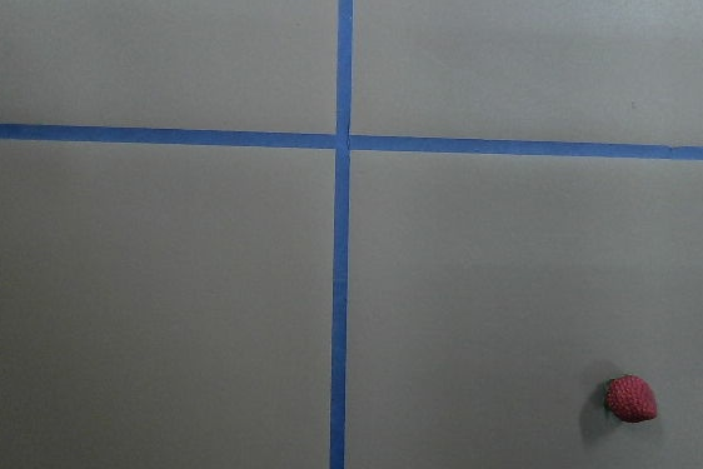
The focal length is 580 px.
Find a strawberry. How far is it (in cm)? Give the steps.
Pixel: (628, 399)
Edge pixels: (606, 398), (654, 398)
Span in the image = 654 - 606 = 48 px
True span ≈ 3.0 cm
Distance = focal length · true span / span in the image = 580 · 3.0 / 48 = 36.2 cm
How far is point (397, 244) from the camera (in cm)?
39.5
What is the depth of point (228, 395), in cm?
38.4
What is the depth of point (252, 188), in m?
0.387
